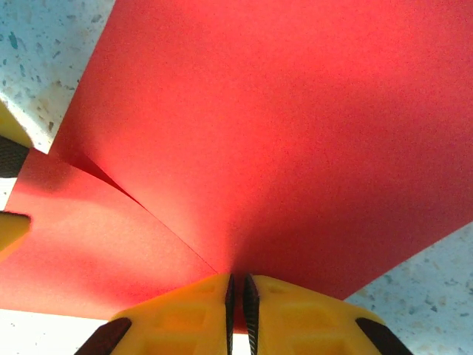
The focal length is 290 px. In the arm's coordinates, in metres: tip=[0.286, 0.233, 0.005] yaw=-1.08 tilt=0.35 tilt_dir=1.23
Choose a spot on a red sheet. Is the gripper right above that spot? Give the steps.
Red sheet: pixel (291, 134)
Where the gripper would land: (241, 288)
Offset right in the picture ≈ 0.014 m
Offset up in the picture ≈ 0.048 m
Picture right, in the arm's axes = (cos(yaw), sin(yaw)) = (cos(-1.08), sin(-1.08)) = (0.471, -0.882)
Picture up, in the arm's axes = (-sin(yaw), cos(yaw)) = (0.882, 0.471)
Move = offset right * picture right + offset up * picture up = 0.014 * (0.471, -0.882) + 0.048 * (0.882, 0.471) = (0.049, 0.010) m
Goal = tip + move = (0.286, 0.233) + (0.049, 0.010) = (0.335, 0.243) m
Length of the move = sqrt(0.049^2 + 0.010^2) = 0.050 m
Lined up (within 0.02 m)? 0.050 >= 0.02, so no
